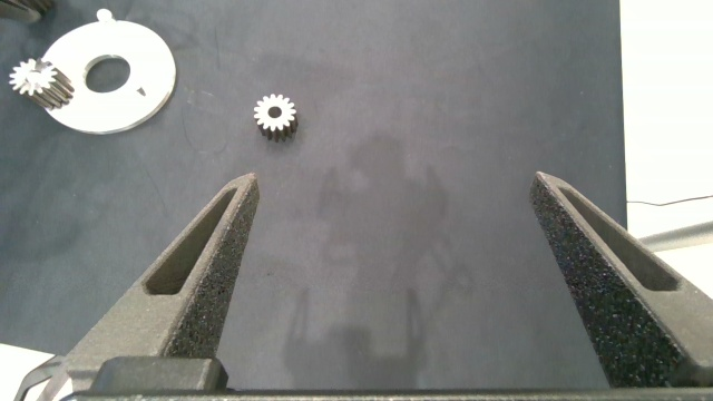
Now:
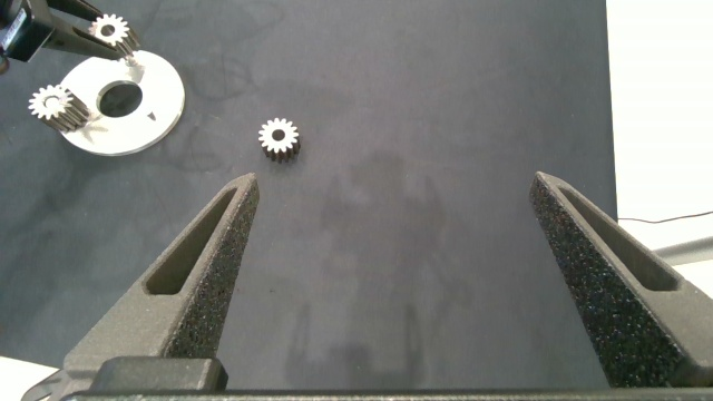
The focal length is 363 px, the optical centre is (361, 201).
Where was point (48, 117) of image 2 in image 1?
[31, 93]
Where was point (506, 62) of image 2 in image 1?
[513, 36]
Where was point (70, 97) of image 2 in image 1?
[54, 71]
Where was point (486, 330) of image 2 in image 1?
[489, 314]
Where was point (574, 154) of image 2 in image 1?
[583, 133]
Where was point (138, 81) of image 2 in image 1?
[126, 55]
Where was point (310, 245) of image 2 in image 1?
[308, 227]
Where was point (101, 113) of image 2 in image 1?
[88, 88]
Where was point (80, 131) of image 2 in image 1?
[66, 108]
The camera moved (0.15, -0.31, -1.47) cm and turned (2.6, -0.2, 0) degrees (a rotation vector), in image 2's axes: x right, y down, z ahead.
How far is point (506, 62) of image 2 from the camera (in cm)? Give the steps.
In image 1: (513, 36)
Lens distortion: small
Corrected for the turn = (513, 36) rotated by (-2.6, 0.2, 0) degrees = (512, 55)
Shift in y = 55 - 62 = -7 px, too small to triangulate
Depth ≈ 47.1 cm
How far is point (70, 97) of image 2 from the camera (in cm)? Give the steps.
In image 1: (54, 71)
Lens distortion: small
Corrected for the turn = (54, 71) rotated by (-2.6, 0.2, 0) degrees = (61, 90)
Shift in x = 61 - 70 = -9 px, too small to triangulate
Depth ≈ 37.8 cm
